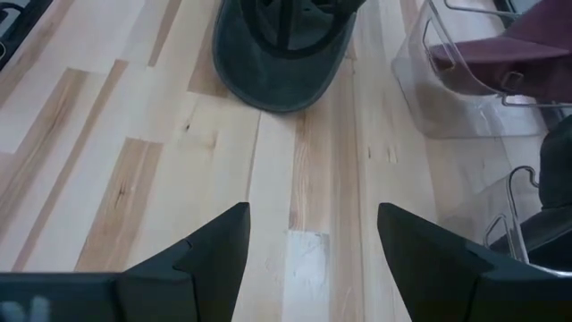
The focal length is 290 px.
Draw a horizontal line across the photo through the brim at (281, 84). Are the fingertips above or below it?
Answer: below
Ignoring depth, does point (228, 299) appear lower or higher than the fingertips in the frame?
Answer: lower
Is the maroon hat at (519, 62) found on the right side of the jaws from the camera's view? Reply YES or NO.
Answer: YES
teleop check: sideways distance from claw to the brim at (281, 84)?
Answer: 1.8 centimeters left
